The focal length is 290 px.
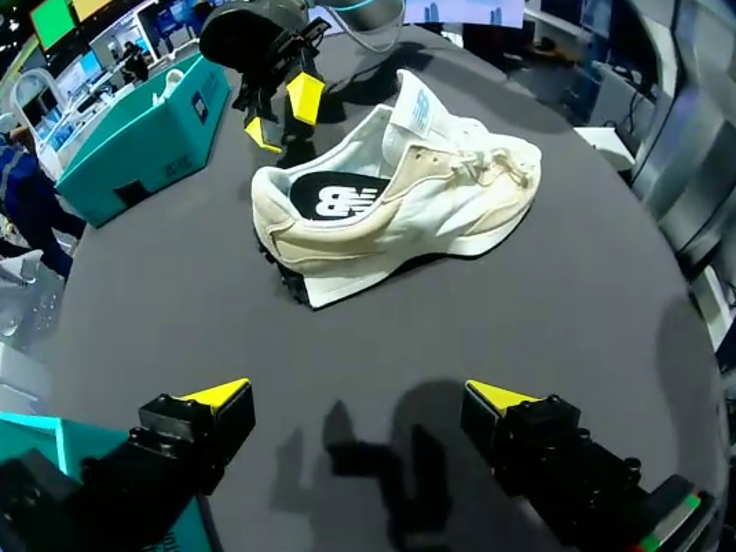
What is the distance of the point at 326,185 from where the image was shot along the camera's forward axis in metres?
0.223

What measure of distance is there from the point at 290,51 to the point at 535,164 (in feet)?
0.841

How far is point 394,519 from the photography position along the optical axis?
16.2cm

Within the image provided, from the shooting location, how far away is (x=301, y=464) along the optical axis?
0.191 metres

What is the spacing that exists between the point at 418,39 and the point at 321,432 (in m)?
0.910

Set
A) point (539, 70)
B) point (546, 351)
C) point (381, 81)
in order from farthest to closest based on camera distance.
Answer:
point (539, 70) > point (381, 81) > point (546, 351)

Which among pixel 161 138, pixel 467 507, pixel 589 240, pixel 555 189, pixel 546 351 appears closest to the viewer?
pixel 467 507

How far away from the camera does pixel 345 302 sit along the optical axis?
257mm

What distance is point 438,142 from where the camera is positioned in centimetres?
17.9

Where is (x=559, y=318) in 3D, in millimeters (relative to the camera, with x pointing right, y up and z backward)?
(173, -38, -220)

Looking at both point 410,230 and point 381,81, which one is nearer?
point 410,230

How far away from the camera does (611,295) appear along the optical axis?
8.65 inches

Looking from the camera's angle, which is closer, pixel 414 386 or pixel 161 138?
pixel 414 386

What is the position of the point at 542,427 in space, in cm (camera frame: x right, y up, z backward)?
(5.0, -4.3, -6.4)

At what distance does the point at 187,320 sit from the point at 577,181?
0.499 metres

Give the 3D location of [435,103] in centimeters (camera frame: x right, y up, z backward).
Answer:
(4.4, 11.4, -16.5)

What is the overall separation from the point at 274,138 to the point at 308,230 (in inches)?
4.14

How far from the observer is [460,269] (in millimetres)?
257

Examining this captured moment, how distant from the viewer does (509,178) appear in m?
0.229

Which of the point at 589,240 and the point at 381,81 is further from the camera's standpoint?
the point at 381,81

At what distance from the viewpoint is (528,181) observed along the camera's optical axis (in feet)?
0.769

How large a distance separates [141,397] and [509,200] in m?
0.425

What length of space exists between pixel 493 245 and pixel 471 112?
26.6 cm
